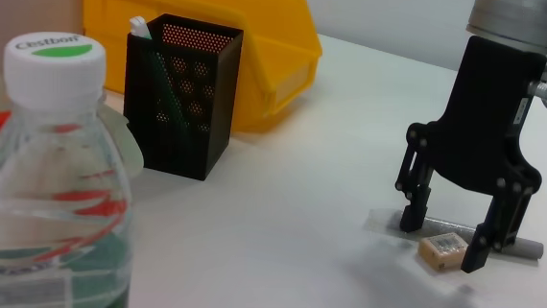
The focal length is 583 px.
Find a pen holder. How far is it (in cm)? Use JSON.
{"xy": [184, 95], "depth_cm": 44.5}
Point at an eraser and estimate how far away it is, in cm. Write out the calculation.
Pixel: (441, 249)
Edges: (441, 235), (445, 269)
Span in pixels = √((445 - 441)² + (269 - 235)²) = 34 px
True span ≈ 2.5 cm
Depth = focal length × true span / span in pixels = 583 × 2.5 / 34 = 42.9 cm
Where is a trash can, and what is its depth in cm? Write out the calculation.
Pixel: (235, 39)
Edges: (167, 171), (187, 18)
Span in pixels = √((187 - 167)² + (171 - 18)²) = 154 px
True span ≈ 13.0 cm
Depth = focal length × true span / span in pixels = 583 × 13.0 / 154 = 49.2 cm
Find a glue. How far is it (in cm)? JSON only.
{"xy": [523, 247], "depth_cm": 44.2}
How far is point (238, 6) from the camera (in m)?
0.644
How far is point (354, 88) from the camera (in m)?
0.722
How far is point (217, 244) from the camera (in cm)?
39.7
